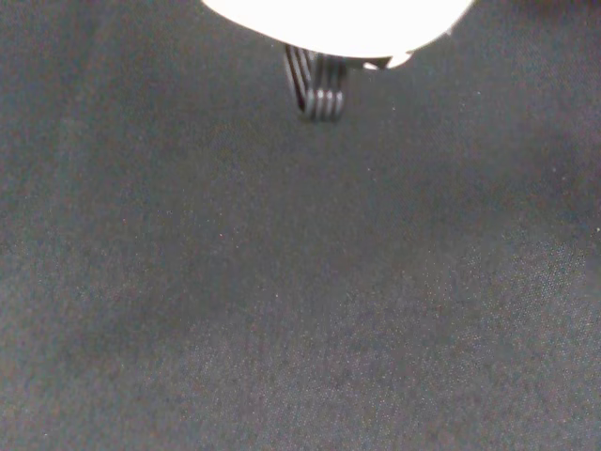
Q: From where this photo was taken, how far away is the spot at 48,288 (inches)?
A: 8.4 in from the camera.
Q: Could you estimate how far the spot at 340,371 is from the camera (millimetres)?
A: The camera is 203 mm from the spot at 340,371.
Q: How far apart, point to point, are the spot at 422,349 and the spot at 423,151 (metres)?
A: It's about 0.069 m.
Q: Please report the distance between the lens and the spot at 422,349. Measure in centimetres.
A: It's about 20.1 cm away.
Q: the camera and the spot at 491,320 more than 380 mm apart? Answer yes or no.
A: no
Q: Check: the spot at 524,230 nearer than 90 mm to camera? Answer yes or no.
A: no
